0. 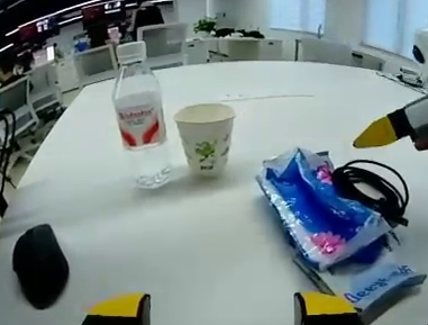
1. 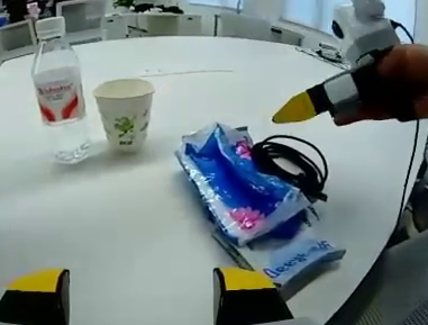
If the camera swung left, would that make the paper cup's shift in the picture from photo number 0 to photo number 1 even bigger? no
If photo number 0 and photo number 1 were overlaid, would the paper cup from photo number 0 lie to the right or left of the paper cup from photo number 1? right
